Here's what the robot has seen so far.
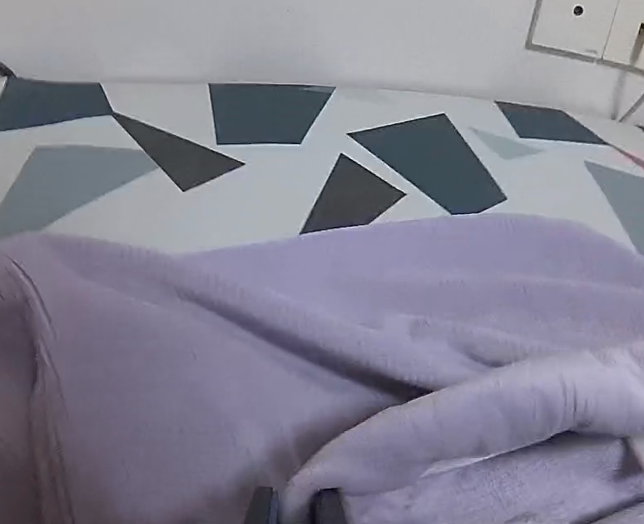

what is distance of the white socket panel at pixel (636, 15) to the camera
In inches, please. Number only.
21.0
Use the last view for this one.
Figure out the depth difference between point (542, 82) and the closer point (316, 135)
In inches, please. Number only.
4.6
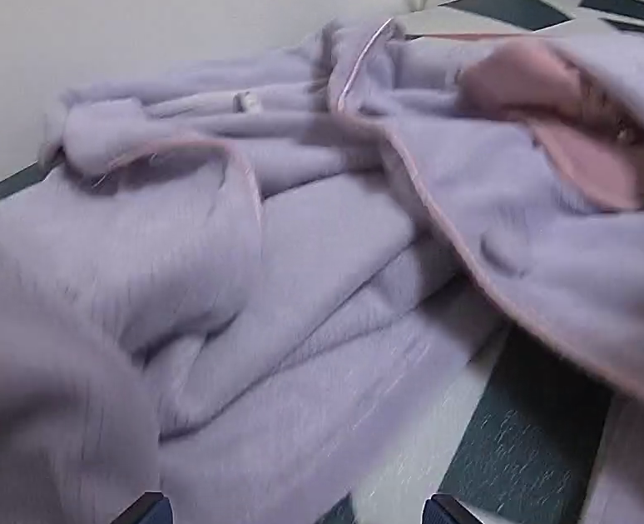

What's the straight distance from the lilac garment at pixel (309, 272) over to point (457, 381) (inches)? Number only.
2.7
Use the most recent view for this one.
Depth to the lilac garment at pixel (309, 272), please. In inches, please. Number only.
9.2
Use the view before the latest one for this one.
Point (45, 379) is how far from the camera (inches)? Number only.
6.3
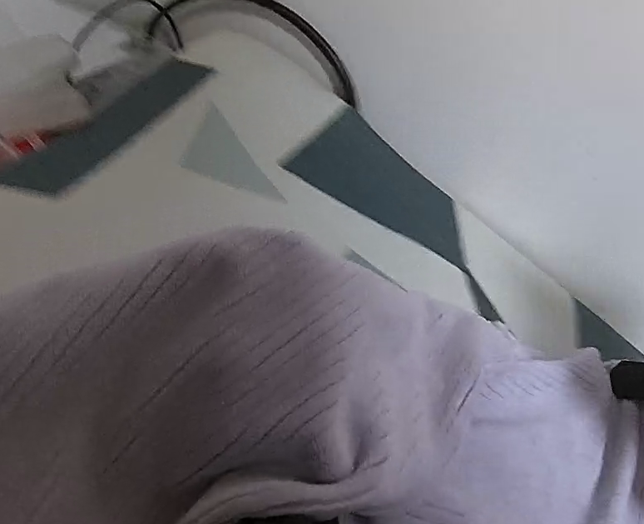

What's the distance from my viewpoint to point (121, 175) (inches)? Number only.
9.7
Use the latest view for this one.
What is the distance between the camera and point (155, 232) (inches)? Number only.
9.1
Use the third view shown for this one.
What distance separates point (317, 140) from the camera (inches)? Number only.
13.1
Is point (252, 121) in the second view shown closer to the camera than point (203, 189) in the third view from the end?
Yes.
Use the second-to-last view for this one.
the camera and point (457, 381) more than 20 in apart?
No.
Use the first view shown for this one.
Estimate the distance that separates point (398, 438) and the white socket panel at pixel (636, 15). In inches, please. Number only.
22.8
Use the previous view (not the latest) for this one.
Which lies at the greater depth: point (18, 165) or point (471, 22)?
point (471, 22)
